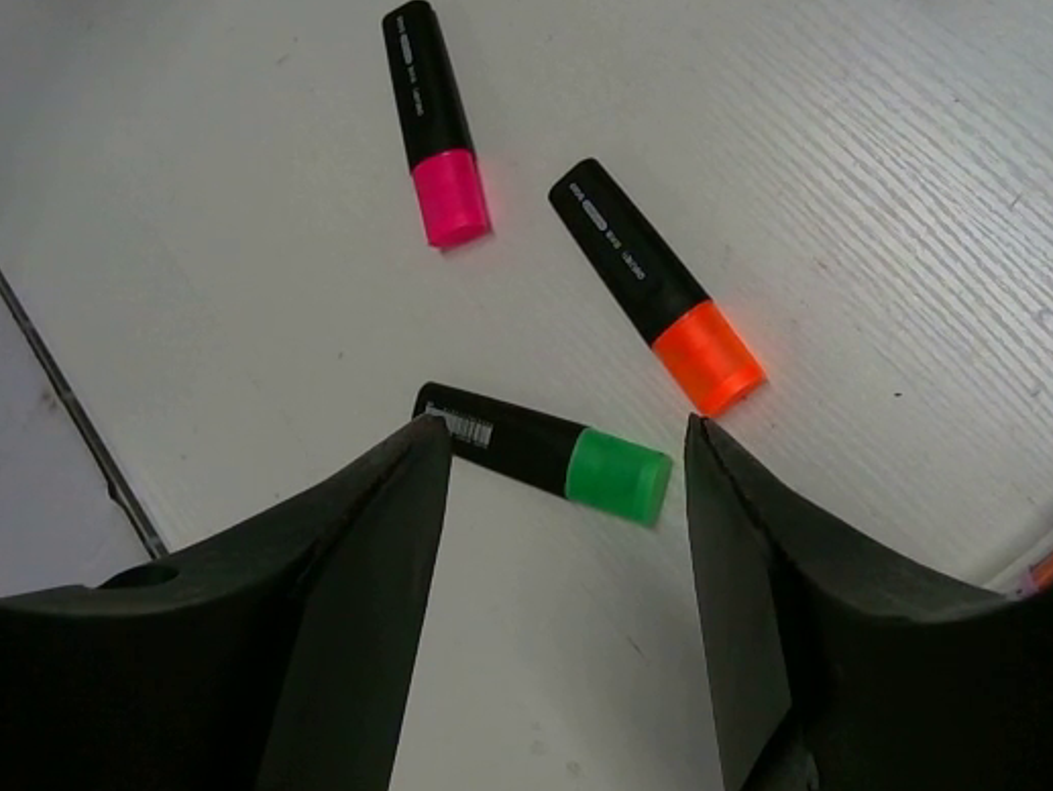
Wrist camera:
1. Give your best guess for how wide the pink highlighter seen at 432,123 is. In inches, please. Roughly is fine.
1
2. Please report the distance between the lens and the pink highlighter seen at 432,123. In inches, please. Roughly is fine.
12
